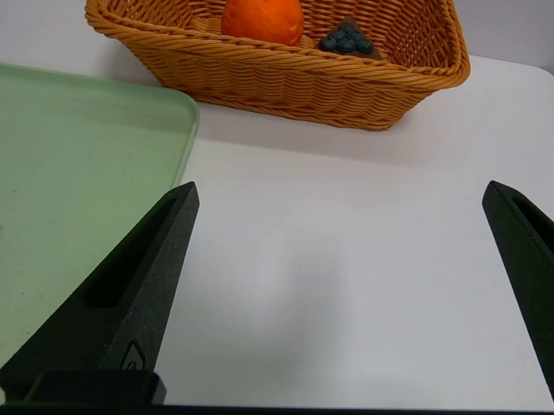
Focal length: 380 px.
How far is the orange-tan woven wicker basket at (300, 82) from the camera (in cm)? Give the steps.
Real size ≈ 26.3 cm
Edges: (144, 65), (469, 65)
Size in pixels = 469 - 144 = 325 px
Depth = focal length · real size / size in pixels = 380 · 26.3 / 325 = 30.8 cm
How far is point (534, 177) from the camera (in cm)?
36.5
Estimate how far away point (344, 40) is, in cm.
33.3
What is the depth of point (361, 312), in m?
0.257
